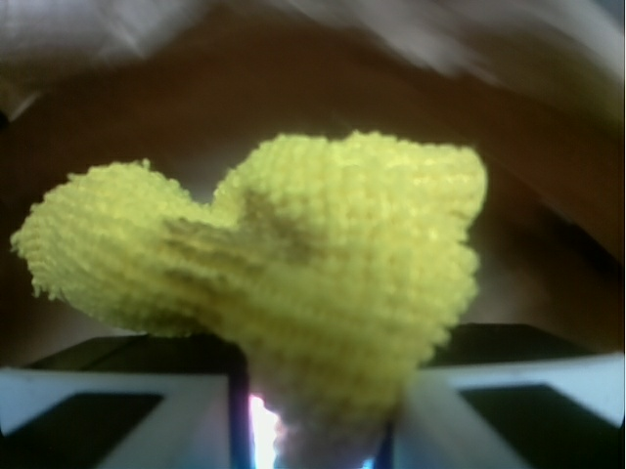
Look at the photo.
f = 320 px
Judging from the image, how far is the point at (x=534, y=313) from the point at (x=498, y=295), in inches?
Somewhere around 0.8 inches.

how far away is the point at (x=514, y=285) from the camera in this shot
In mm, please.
Approximately 157 millimeters.

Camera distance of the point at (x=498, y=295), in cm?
Roughly 15.7 centimeters.

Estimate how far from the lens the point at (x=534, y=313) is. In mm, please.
The camera is 155 millimeters from the point at (x=534, y=313).

